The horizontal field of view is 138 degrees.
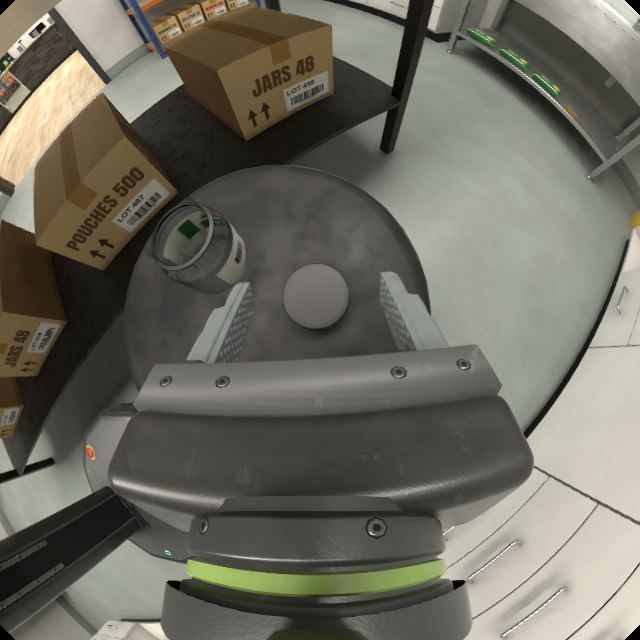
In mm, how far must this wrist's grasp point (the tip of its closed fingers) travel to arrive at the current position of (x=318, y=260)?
73

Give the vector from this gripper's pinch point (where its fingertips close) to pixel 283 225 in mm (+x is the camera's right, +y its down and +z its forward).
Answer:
(-31, -69, 70)

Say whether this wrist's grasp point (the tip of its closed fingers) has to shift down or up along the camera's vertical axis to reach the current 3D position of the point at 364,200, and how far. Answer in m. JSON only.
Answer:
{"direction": "up", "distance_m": 0.096}

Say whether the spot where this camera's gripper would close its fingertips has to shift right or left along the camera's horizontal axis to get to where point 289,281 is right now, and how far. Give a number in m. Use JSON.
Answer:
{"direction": "left", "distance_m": 0.022}

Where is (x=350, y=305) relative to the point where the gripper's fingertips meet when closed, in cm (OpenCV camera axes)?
(2.8, 0.6, 6.0)

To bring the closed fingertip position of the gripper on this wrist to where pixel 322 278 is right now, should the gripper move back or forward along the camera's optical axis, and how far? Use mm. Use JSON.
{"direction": "forward", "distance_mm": 48}

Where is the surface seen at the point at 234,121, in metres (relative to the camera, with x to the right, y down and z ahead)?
(-0.213, -0.494, 0.511)

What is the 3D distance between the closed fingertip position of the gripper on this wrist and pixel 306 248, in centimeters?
8.1

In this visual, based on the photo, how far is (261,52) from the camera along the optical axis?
0.344 metres

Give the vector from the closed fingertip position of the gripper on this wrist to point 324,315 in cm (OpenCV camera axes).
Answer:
(0.6, 1.5, 4.5)

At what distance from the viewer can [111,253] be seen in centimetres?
53.6

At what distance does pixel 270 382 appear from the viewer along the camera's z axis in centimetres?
7.2

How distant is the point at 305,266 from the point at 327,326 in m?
0.052

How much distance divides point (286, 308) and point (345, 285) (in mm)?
50

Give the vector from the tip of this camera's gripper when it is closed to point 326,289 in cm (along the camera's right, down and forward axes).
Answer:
(0.8, -0.6, 4.7)

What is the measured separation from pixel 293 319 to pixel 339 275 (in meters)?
0.051

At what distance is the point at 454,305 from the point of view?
0.772 metres

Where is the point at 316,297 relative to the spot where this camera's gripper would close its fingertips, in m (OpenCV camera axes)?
(0.000, 0.000, 0.047)

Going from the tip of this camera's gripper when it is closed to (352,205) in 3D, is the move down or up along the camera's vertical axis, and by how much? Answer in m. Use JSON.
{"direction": "up", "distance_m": 0.089}

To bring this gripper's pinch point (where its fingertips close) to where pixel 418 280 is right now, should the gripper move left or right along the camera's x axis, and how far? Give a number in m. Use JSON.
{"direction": "right", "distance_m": 0.090}
